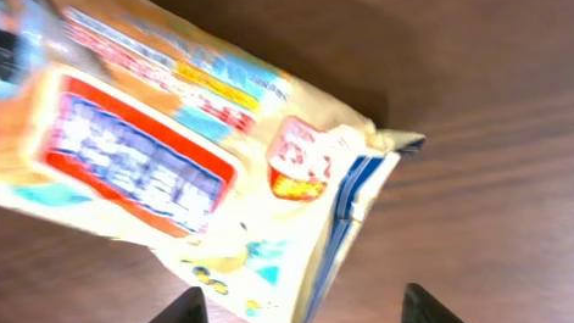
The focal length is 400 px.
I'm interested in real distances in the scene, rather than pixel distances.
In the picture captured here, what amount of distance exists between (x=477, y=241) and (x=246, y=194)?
0.12 meters

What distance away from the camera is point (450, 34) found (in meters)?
0.16

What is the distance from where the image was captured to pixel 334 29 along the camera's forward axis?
6.55 inches

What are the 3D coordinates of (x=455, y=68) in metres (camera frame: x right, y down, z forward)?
(0.070, -0.039, 0.161)

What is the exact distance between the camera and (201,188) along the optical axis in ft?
0.49

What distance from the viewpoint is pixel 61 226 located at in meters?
0.24

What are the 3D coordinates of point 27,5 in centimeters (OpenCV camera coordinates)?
(-9.2, -5.6, 14.6)

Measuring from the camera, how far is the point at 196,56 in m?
0.14

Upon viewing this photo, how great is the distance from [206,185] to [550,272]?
0.557ft

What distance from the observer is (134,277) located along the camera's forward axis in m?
0.25

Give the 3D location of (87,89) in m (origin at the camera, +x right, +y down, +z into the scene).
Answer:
(-0.073, -0.026, 0.148)

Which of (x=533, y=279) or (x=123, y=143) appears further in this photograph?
(x=533, y=279)

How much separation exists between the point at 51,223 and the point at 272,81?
18.5 cm

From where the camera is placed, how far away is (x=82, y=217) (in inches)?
6.37

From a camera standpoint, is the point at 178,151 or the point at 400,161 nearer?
the point at 178,151

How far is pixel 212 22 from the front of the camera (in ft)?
0.58

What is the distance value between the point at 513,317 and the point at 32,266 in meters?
0.29

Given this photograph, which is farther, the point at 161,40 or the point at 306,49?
the point at 306,49

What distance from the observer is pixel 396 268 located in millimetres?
205

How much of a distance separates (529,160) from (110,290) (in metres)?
0.25

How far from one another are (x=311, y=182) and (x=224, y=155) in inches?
1.30
